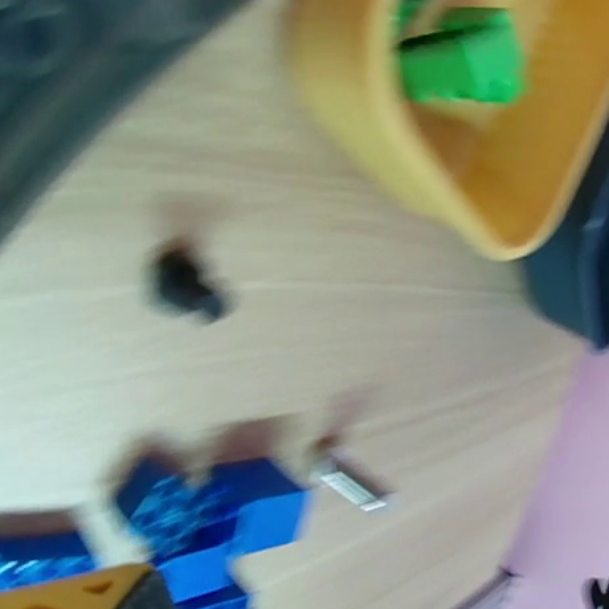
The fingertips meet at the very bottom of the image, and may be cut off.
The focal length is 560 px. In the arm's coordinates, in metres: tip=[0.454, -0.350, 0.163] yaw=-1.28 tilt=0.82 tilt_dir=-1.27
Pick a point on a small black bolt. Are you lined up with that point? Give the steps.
Small black bolt: pixel (182, 286)
Spot straight below the gripper: (86, 336)
Offset right in the picture ≈ 0.034 m
Offset up in the picture ≈ 0.014 m
Picture right, in the arm's axes = (cos(yaw), sin(yaw)) = (cos(-1.28), sin(-1.28)) = (0.287, -0.958)
Picture up, in the arm's axes = (-sin(yaw), cos(yaw)) = (0.958, 0.287)
Move = offset right * picture right + offset up * picture up = 0.034 * (0.287, -0.958) + 0.014 * (0.958, 0.287) = (0.023, -0.029) m
Target = tip + move = (0.454, -0.350) + (0.023, -0.029) = (0.477, -0.379) m
Length of the move = sqrt(0.023^2 + (-0.029)^2) = 0.037 m
Lined up (within 0.02 m)? 0.037 >= 0.02, so no
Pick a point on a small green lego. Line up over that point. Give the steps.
Small green lego: pixel (471, 60)
Spot straight below the gripper: (86, 336)
Offset right in the picture ≈ 0.144 m
Offset up in the picture ≈ 0.088 m
Picture right, in the arm's axes = (cos(yaw), sin(yaw)) = (cos(-1.28), sin(-1.28)) = (0.287, -0.958)
Picture up, in the arm's axes = (-sin(yaw), cos(yaw)) = (0.958, 0.287)
Move = offset right * picture right + offset up * picture up = 0.144 * (0.287, -0.958) + 0.088 * (0.958, 0.287) = (0.126, -0.113) m
Target = tip + move = (0.454, -0.350) + (0.126, -0.113) = (0.580, -0.463) m
Length of the move = sqrt(0.126^2 + (-0.113)^2) = 0.169 m
Lined up to begin with (within 0.02 m)? 0.169 >= 0.02, so no
